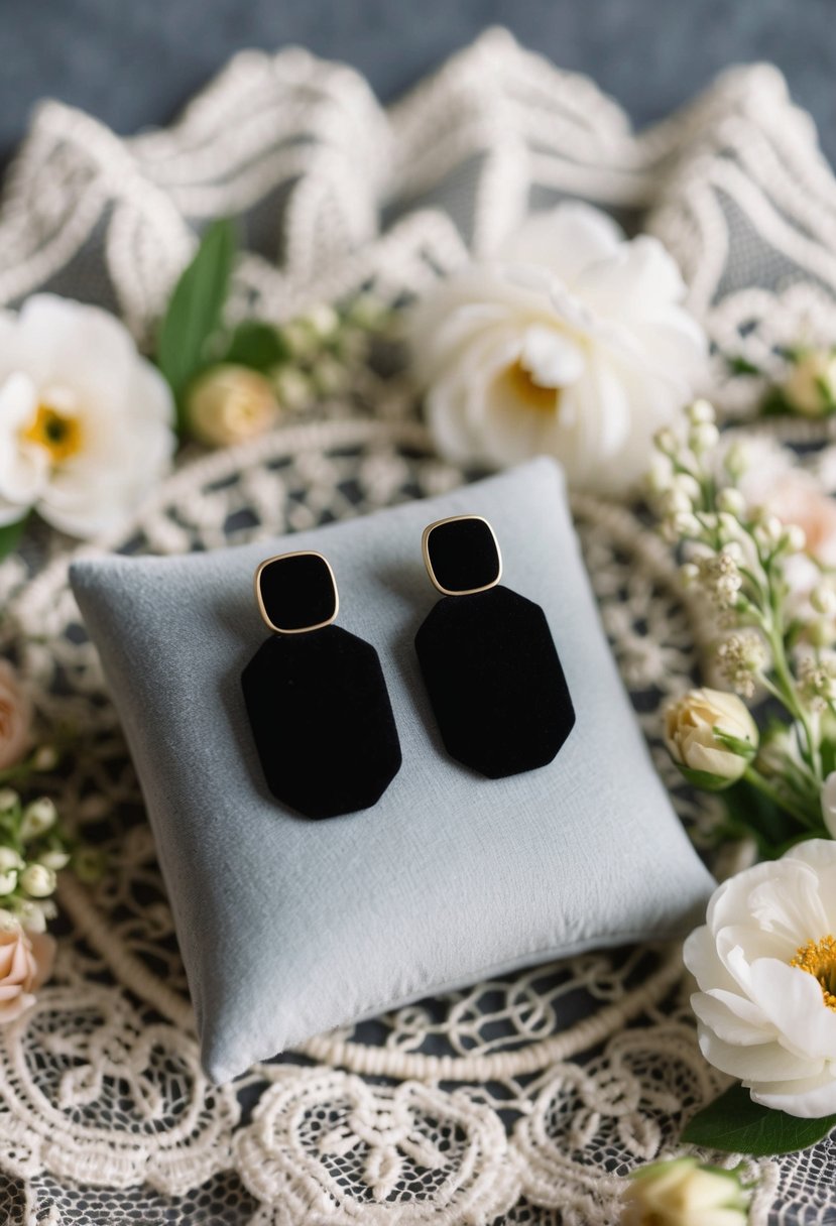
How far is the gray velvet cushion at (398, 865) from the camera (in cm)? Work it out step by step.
Edges: (337, 523), (466, 987)
Physical size ≈ 8.1 cm
Size in pixels = √((466 − 337)² + (987 − 523)²) = 482 px
Focal length ≈ 2070 px
Distance = focal length × physical size / size in pixels = 2070 × 8.1 / 482 = 34.8 cm
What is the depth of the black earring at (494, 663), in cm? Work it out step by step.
Edges: (445, 519), (523, 774)
Physical size ≈ 4.5 cm
Size in pixels = √((523 − 445)² + (774 − 519)²) = 267 px
Distance = focal length × physical size / size in pixels = 2070 × 4.5 / 267 = 34.9 cm
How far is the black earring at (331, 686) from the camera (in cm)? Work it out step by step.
Edges: (281, 555), (345, 815)
Physical size ≈ 4.5 cm
Size in pixels = √((345 − 281)² + (815 − 555)²) = 268 px
Distance = focal length × physical size / size in pixels = 2070 × 4.5 / 268 = 34.8 cm
